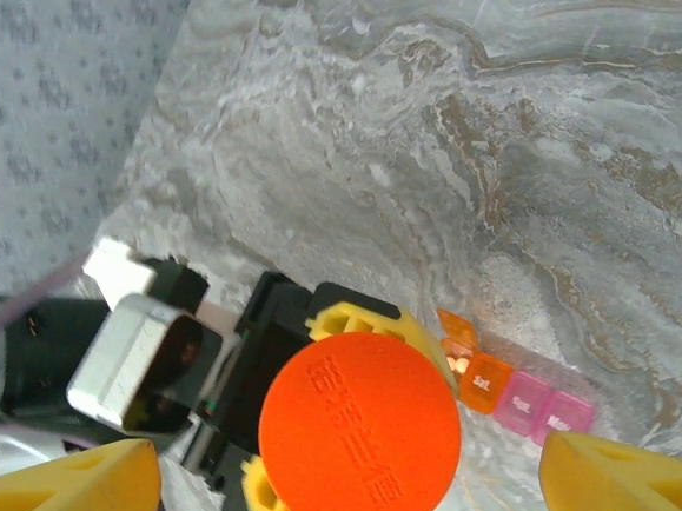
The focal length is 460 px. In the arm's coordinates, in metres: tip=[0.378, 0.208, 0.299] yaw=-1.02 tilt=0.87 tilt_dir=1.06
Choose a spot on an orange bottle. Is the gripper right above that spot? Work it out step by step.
Orange bottle: at (361, 439)
Spot straight below the gripper: (415, 446)
Gap right in the image ≈ -0.012 m
Gap up in the image ≈ 0.001 m
Image right, in the arm's axes = (cos(yaw), sin(yaw)) = (cos(-1.02), sin(-1.02)) = (0.523, -0.852)
Image up, in the arm's axes = (-sin(yaw), cos(yaw)) = (0.852, 0.523)
Move = gap right × image right + gap up × image up = -0.012 × (0.523, -0.852) + 0.001 × (0.852, 0.523) = (-0.005, 0.011) m
Target = tip + move = (0.378, 0.208) + (-0.005, 0.011) = (0.373, 0.219) m
Length of the move = √((-0.005)² + 0.011²) = 0.012 m
Lined up (within 0.02 m)? 0.012 < 0.02, so yes
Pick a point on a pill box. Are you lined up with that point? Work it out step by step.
Pill box: at (514, 395)
Spot straight below the gripper: (415, 446)
Gap right in the image ≈ -0.015 m, after correcting for the viewing angle (in raw pixels, the point is right of the landing spot)
Gap up in the image ≈ 0.022 m
Image right, in the arm's axes = (cos(yaw), sin(yaw)) = (cos(-1.02), sin(-1.02)) = (0.523, -0.852)
Image up, in the arm's axes = (-sin(yaw), cos(yaw)) = (0.852, 0.523)
Move = gap right × image right + gap up × image up = -0.015 × (0.523, -0.852) + 0.022 × (0.852, 0.523) = (0.011, 0.024) m
Target = tip + move = (0.378, 0.208) + (0.011, 0.024) = (0.389, 0.232) m
Length of the move = √(0.011² + 0.024²) = 0.026 m
Lined up (within 0.02 m)? 0.026 ≥ 0.02, so no
